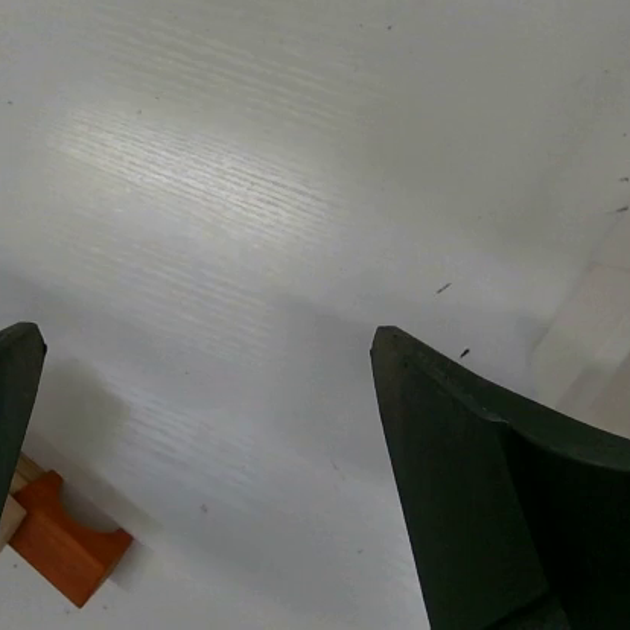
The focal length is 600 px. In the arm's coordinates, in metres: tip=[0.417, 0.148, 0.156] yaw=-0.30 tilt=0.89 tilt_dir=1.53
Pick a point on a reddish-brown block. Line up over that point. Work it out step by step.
Reddish-brown block: at (70, 554)
Going straight down, the gripper lands at: (306, 296)
Gap right in the picture: about -0.111 m
Gap up in the picture: about -0.129 m
Picture right, in the arm's axes = (cos(yaw), sin(yaw)) = (cos(-0.30), sin(-0.30)) = (0.955, -0.296)
Picture up, in the arm's axes = (-sin(yaw), cos(yaw)) = (0.296, 0.955)
Move = gap right * picture right + gap up * picture up = -0.111 * (0.955, -0.296) + (-0.129) * (0.296, 0.955) = (-0.144, -0.090) m
New position = tip + move = (0.417, 0.148) + (-0.144, -0.090) = (0.273, 0.058) m
Distance to move = sqrt((-0.144)^2 + (-0.090)^2) = 0.170 m
Lined up to begin with (within 0.02 m)? 0.170 >= 0.02, so no
